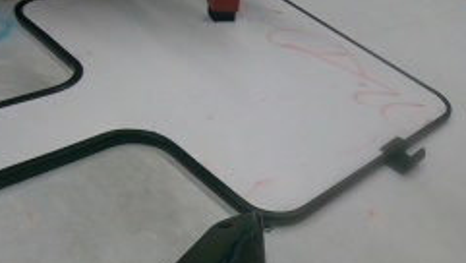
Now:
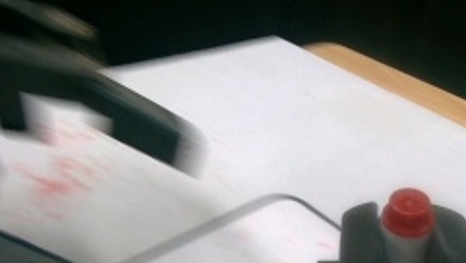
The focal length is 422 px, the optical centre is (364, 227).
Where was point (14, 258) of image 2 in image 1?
moved
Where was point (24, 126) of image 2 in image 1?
moved
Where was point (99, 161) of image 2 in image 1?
out of view
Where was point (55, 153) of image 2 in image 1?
out of view
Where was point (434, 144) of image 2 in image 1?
out of view
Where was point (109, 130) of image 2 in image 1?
out of view
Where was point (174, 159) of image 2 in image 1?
out of view
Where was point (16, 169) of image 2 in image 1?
out of view
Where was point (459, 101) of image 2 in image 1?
out of view
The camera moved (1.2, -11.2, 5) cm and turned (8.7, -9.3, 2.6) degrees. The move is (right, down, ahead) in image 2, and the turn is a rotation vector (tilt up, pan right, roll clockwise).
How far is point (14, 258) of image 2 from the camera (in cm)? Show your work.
Match in image 1: it moved, so can't triangulate
Depth ~ 12.1 cm
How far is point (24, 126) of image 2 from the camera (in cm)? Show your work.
Match in image 1: it moved, so can't triangulate
Depth ~ 16.7 cm
